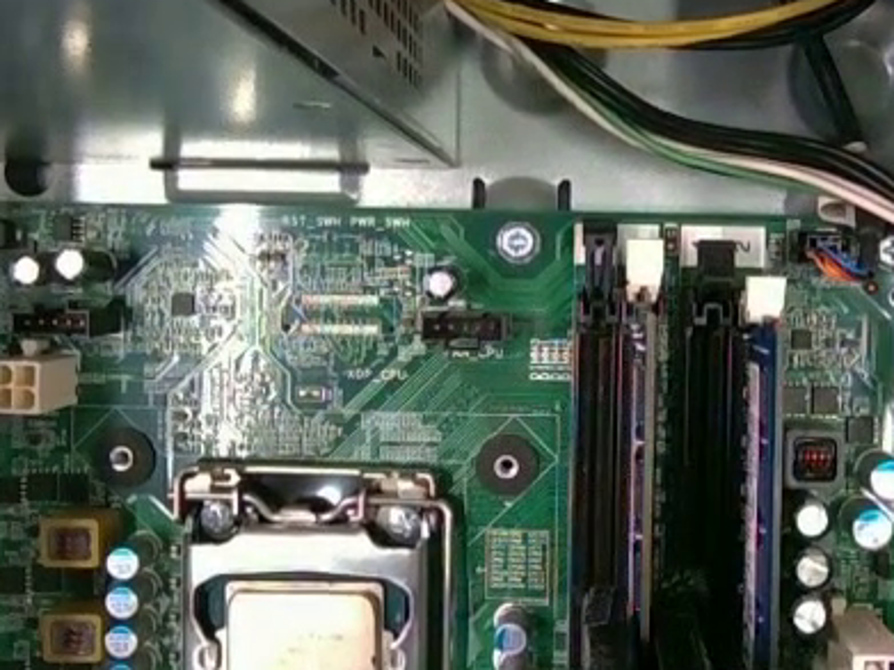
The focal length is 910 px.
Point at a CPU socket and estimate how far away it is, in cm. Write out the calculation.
Pixel: (318, 568)
Edges: (184, 626), (451, 616)
Span in pixels = sqrt((451 - 184)^2 + (626 - 616)^2) = 267 px
Physical span ≈ 5.0 cm
Distance = focal length * physical span / span in pixels = 910 * 5.0 / 267 = 17.0 cm
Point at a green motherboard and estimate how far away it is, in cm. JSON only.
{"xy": [78, 378], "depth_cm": 17.6}
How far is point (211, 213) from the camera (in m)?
0.176
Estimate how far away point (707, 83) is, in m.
0.183
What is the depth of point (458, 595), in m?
0.176
